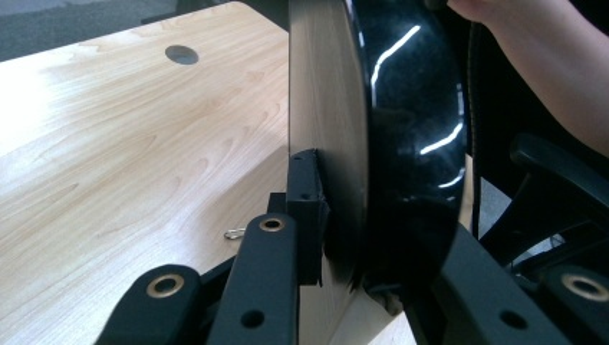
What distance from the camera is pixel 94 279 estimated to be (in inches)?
10.29

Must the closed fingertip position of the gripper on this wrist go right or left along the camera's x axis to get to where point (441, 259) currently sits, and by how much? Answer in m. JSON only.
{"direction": "right", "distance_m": 0.016}

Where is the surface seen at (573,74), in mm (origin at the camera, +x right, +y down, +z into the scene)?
(301, -110, 345)

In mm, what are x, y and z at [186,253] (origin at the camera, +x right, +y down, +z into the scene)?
(-114, 78, 301)

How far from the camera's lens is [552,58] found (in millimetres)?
344

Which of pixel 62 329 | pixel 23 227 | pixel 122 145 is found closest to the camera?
pixel 62 329

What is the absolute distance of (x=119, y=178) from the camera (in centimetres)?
32.4

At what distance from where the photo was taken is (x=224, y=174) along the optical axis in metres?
0.37

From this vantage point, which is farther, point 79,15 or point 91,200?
point 79,15

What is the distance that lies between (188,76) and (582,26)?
0.47 meters

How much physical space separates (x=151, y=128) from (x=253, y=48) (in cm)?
27.1

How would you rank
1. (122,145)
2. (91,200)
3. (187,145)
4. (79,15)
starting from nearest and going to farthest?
(91,200), (122,145), (187,145), (79,15)

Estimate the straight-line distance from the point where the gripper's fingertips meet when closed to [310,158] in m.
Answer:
0.01

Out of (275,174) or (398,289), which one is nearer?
(398,289)

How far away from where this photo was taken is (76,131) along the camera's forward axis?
0.34 metres

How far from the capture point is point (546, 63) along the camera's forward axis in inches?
13.80

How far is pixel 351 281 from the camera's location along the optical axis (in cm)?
6.7

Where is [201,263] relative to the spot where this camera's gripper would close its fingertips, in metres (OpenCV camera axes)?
(-0.109, 0.086, 0.189)

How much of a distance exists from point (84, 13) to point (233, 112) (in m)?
1.49

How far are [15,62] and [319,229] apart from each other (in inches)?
18.31

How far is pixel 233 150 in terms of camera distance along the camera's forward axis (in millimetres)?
402

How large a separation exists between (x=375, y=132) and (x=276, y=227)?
0.119 feet

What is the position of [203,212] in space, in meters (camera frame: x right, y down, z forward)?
(-0.108, 0.042, 0.335)

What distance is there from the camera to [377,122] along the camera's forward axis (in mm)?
54

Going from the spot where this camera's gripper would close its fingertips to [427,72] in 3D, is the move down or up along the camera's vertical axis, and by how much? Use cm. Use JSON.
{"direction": "up", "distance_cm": 1.9}

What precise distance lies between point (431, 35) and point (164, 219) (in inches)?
12.40

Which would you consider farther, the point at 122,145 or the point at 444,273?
the point at 122,145
